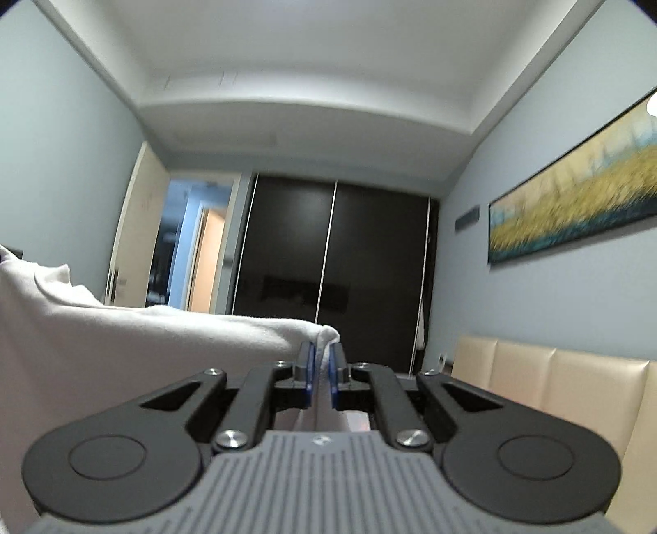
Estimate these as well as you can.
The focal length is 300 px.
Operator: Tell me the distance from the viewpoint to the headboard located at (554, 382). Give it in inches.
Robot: 33.2 inches.
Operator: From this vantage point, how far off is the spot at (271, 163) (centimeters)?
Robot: 271.5 centimeters.
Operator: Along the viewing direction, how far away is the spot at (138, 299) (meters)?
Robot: 2.430 meters.
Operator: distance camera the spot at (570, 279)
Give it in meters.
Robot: 0.949 meters.
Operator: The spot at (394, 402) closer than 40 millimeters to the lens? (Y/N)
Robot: N.
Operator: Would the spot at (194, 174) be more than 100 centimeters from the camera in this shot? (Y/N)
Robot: Y.
